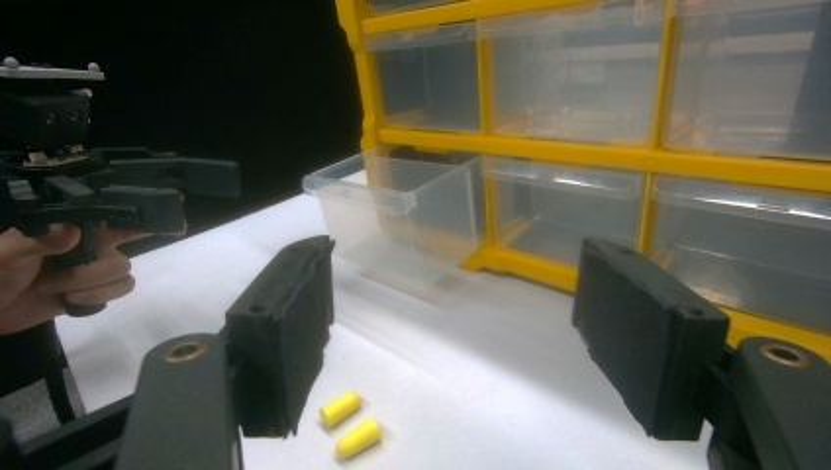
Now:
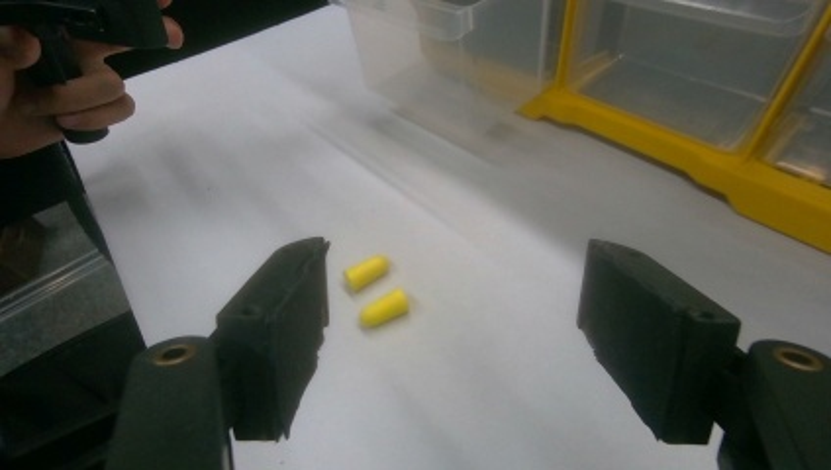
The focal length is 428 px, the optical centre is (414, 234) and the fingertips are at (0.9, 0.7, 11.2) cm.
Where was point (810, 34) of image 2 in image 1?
[643, 197]
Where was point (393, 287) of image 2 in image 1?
[366, 419]
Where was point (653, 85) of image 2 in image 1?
[561, 237]
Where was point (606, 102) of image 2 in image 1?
[529, 253]
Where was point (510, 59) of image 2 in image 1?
[448, 226]
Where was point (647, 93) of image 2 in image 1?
[559, 243]
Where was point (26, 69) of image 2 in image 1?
[57, 255]
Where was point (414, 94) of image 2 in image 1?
[375, 258]
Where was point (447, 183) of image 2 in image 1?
[408, 327]
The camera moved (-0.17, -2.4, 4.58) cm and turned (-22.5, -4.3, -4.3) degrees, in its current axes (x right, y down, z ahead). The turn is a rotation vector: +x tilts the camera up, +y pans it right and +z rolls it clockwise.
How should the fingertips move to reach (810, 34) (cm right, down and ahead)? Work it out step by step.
Match in image 1: (643, 197)
Lens distortion: small
With the camera's turn undone = (643, 197) rotated by (22.5, 4.3, 4.3) degrees = (726, 28)
Shift in x = 726 - 810 = -84 px
Pixels from centre = 726 - 414 = 312 px
Depth = (focal length * move right - pixels from centre * move ahead) / shift = (428 * (-0.17) - 312 * 4.58) / (-84) = (-72.76 - 1428.96) / (-84) = -1501.72 / (-84) = 17.9 cm
Right of the camera ~ 16.7 cm
Down from the camera ~ -8.5 cm
Offset = (right, down, depth) - fingertips = (16.7, -8.5, 17.9) - (0.9, 0.7, 11.2) = (15.8, -9.2, 6.7) cm
Between the fingers? no
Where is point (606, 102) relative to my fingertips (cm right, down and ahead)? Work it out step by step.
Match in image 1: (529, 253)
Lens distortion: small
With the camera's turn undone = (529, 253) rotated by (22.5, 4.3, 4.3) degrees = (577, 88)
Shift in x = 577 - 606 = -29 px
Pixels from centre = 577 - 414 = 163 px
Depth = (focal length * move right - pixels from centre * move ahead) / shift = (428 * (-0.17) - 163 * 4.58) / (-29) = (-72.76 - 746.54) / (-29) = -819.3 / (-29) = 28.3 cm
Right of the camera = (x - centre x) * depth / focal length = (606 - 414) * 28.3 / 428 = 12.7 cm
Down from the camera = (y - centre y) * depth / focal length = (102 - 234) * 28.3 / 428 = -8.7 cm
Offset = (right, down, depth) - fingertips = (12.7, -8.7, 28.3) - (0.9, 0.7, 11.2) = (11.8, -9.4, 17.1) cm
Between the fingers? no
